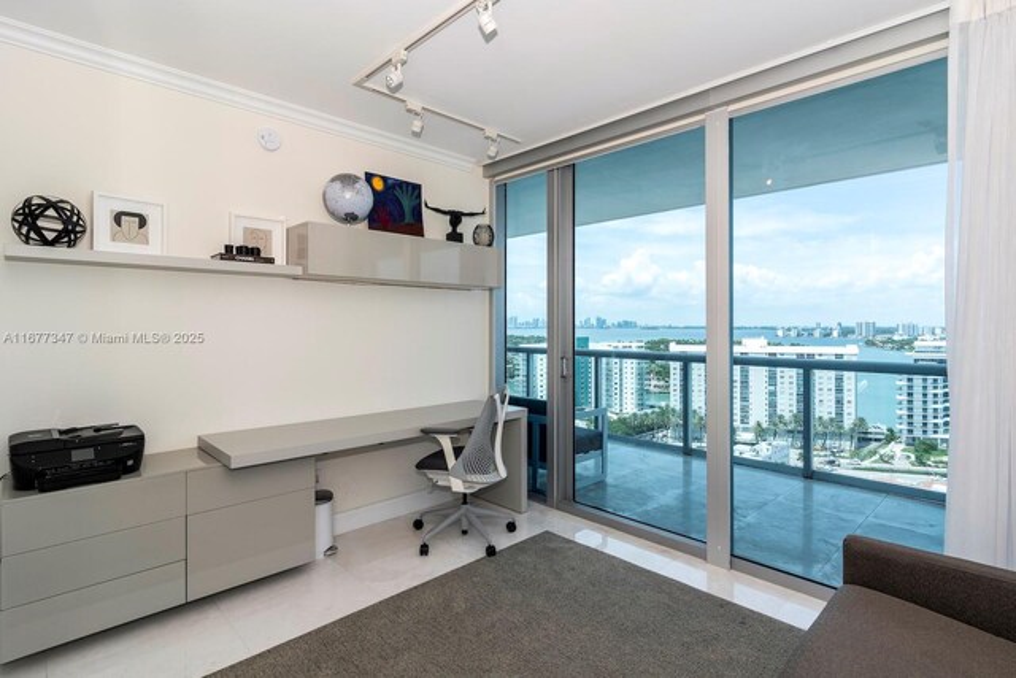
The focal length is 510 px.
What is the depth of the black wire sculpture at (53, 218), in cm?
223.2
